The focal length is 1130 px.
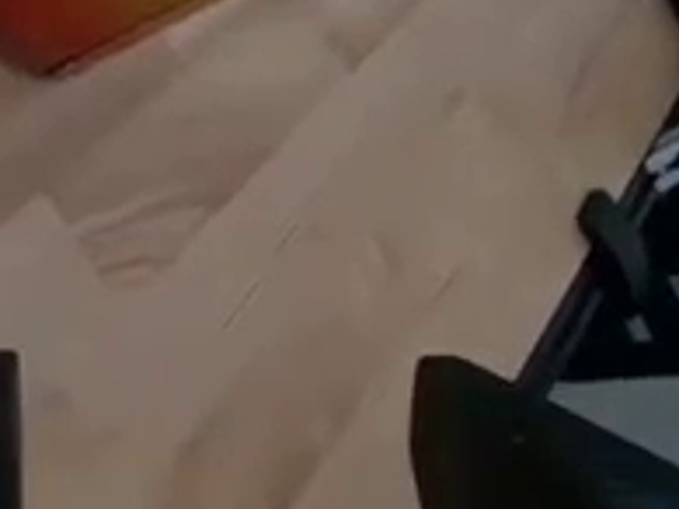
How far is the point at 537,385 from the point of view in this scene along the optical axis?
517 millimetres

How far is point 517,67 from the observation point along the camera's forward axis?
54.9cm

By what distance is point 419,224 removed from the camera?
1.545 ft

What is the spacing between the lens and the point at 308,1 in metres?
0.44

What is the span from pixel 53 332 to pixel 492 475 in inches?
10.03

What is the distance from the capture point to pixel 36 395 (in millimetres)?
319

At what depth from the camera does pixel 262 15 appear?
42.2cm

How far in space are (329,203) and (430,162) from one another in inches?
2.77

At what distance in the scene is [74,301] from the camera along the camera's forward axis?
335mm

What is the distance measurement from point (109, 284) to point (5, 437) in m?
0.26

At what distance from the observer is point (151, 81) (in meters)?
0.37

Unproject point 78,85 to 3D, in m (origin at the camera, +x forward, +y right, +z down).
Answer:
(0.349, -0.083, -0.054)

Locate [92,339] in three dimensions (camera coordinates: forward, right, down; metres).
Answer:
(0.337, -0.076, 0.026)

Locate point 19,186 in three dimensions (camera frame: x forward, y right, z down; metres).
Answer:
(0.326, -0.096, -0.020)

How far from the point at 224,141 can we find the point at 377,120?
0.09 metres

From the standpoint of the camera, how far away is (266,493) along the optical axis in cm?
38.2
